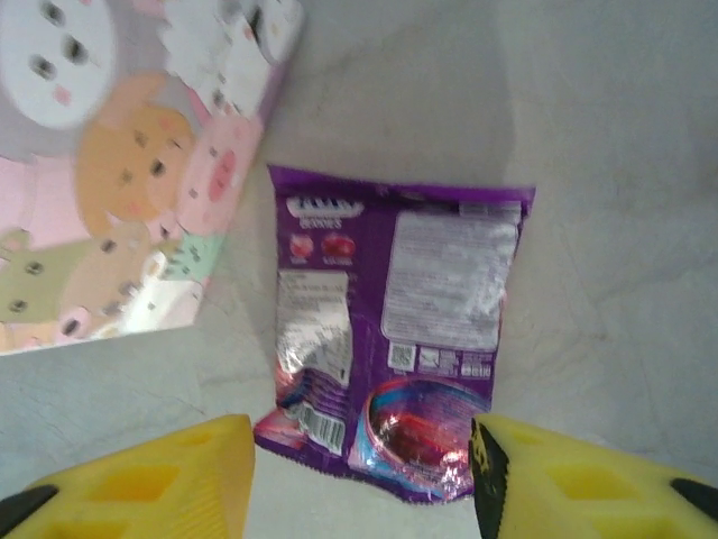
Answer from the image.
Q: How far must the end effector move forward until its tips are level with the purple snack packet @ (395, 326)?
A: Around 10.7 centimeters.
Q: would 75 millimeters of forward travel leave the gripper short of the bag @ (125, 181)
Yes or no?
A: Yes.
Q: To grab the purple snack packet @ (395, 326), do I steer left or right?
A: Right.
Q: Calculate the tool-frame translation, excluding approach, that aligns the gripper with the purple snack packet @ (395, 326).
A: 1.8 centimeters to the right, then 4.2 centimeters down.
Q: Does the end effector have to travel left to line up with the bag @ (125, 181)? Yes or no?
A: Yes.
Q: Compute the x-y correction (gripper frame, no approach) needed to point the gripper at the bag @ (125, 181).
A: 9.7 centimeters to the left, then 2.5 centimeters up.
